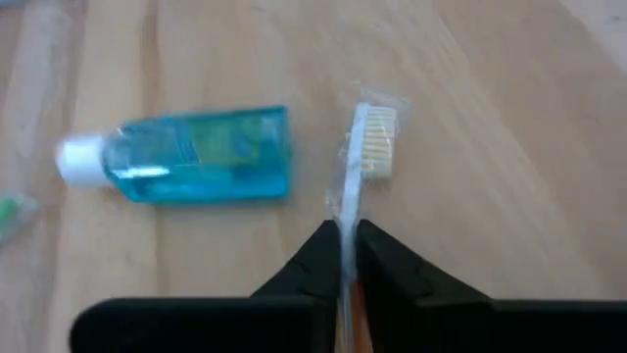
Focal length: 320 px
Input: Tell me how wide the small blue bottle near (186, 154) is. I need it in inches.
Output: 1.2 inches
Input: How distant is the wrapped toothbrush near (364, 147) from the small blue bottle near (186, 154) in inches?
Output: 2.3 inches
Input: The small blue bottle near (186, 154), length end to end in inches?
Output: 3.3 inches
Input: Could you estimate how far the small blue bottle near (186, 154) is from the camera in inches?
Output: 4.1 inches
